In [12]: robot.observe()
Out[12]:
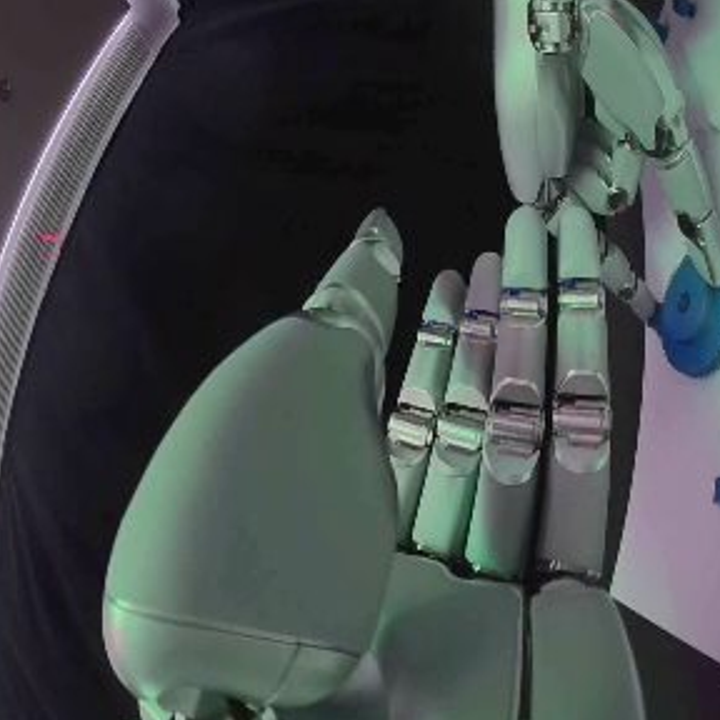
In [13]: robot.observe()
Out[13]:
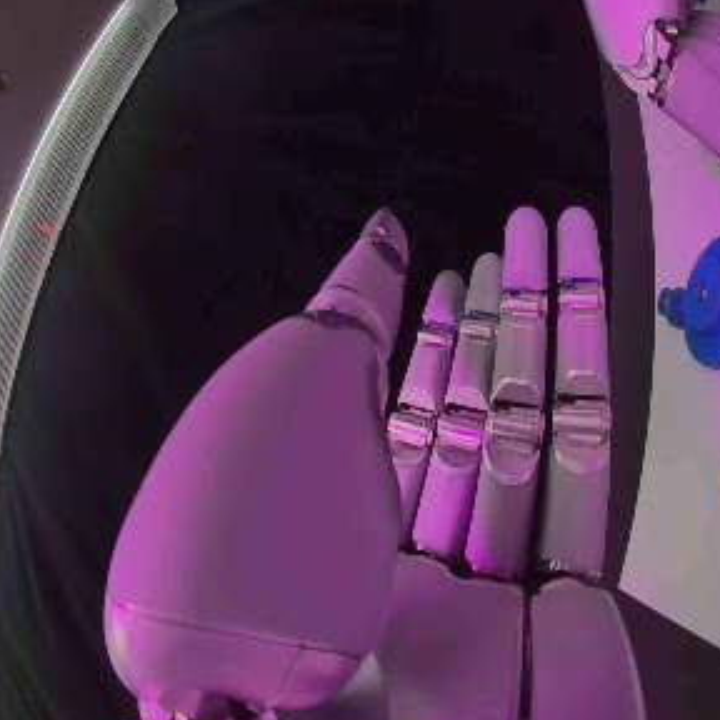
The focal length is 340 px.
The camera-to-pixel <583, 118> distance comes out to 49.5 centimetres.
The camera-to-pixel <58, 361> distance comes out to 73.3 centimetres.
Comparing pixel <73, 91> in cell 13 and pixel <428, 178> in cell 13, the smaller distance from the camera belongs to pixel <428, 178> in cell 13.
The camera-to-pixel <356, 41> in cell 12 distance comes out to 71.8 centimetres.
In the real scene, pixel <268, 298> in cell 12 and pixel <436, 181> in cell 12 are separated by 35.2 centimetres, point to point.
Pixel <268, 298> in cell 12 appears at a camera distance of 61.4 centimetres.
